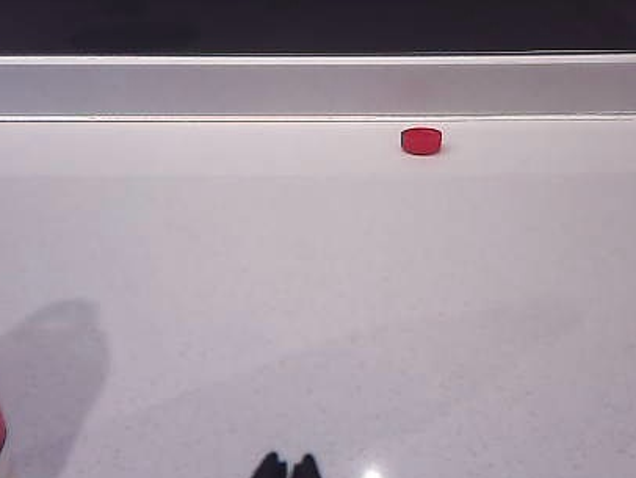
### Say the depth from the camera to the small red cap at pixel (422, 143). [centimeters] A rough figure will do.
about 56 cm

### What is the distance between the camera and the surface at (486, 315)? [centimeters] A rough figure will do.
about 35 cm

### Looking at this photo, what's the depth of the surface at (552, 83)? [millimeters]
about 627 mm

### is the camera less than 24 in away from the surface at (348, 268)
yes

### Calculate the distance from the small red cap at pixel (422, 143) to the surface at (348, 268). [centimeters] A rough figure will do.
about 20 cm

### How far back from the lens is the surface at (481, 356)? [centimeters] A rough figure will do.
about 32 cm

